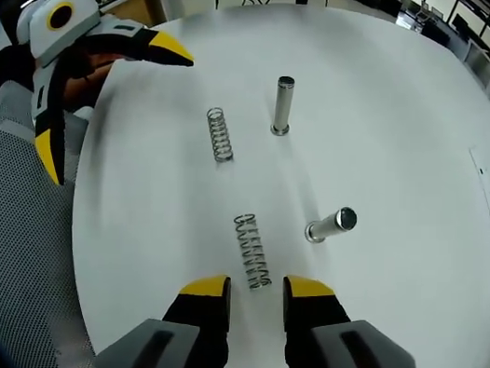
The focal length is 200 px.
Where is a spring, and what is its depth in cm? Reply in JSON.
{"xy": [247, 230], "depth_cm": 14.1}
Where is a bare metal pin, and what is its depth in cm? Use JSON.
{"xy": [342, 221], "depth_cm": 8.5}
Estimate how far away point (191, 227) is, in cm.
14.4
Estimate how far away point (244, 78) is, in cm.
19.6
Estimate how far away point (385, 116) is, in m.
0.17
